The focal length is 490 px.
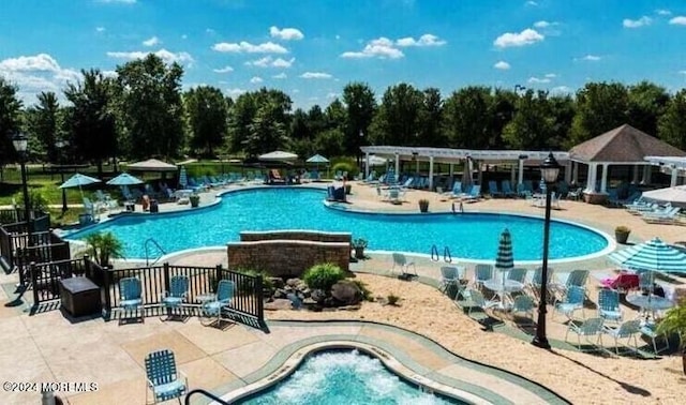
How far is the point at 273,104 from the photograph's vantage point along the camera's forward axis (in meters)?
52.6

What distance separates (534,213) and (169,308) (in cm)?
1876

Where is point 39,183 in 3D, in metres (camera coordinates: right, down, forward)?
(-22.34, -1.38, 35.81)

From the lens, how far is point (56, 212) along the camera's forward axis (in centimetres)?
2381

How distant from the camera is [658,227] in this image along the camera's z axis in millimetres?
21031

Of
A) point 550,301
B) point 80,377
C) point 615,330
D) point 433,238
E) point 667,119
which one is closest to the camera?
point 80,377

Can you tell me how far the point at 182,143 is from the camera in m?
36.0

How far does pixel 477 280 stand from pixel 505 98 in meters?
42.2

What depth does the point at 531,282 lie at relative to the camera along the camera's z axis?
528 inches

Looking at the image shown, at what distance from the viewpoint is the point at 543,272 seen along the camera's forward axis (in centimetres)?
926

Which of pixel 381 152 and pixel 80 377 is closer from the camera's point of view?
pixel 80 377

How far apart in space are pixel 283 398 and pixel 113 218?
60.6ft

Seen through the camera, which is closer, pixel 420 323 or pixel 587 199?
pixel 420 323

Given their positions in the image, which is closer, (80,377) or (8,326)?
(80,377)

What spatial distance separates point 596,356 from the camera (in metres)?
9.12

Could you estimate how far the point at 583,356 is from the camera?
357 inches

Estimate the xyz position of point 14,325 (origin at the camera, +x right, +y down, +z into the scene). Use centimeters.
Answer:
(-666, 249, 988)

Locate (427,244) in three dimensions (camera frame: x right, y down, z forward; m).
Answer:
(3.41, 1.72, 19.75)

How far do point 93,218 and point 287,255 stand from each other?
12.6m

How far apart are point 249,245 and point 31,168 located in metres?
54.2

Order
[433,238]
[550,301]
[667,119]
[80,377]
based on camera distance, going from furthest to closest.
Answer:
1. [667,119]
2. [433,238]
3. [550,301]
4. [80,377]

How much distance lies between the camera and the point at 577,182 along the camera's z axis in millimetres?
33219

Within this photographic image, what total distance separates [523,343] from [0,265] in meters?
14.5
